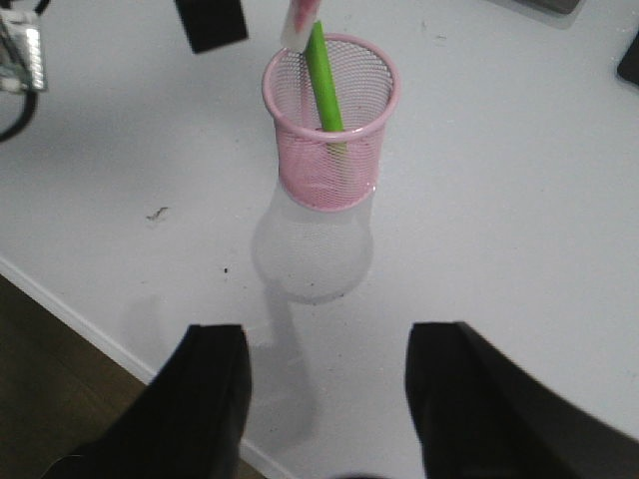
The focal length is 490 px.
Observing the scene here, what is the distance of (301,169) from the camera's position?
1.136 ft

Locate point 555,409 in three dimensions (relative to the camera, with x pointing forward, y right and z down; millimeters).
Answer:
(79, 38, 29)

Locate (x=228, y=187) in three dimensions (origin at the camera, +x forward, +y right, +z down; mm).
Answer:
(401, -72, -33)

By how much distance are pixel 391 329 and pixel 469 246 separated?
0.091 meters

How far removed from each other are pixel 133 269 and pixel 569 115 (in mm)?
387

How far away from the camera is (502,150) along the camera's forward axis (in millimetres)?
417

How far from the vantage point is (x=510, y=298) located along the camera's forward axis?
1.172 ft

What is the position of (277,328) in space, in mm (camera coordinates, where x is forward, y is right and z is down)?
(347, -28, 71)

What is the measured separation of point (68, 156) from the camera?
1.361ft

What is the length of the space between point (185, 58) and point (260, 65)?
2.81 inches

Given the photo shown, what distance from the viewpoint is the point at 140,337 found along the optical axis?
0.344 meters

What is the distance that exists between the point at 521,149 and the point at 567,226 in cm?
7.6

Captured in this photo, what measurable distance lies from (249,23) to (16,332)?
1029 mm

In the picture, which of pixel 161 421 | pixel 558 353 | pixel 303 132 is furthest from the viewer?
pixel 558 353

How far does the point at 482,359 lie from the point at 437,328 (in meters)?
0.017

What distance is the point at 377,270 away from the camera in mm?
367

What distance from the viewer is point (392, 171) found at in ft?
1.337

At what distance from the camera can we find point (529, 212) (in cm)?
39.0

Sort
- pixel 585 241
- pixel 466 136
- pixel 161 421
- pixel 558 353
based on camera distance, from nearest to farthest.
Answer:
pixel 161 421 → pixel 558 353 → pixel 585 241 → pixel 466 136

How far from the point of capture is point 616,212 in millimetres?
390

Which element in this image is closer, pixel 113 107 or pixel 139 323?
pixel 139 323

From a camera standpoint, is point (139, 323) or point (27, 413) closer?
point (139, 323)
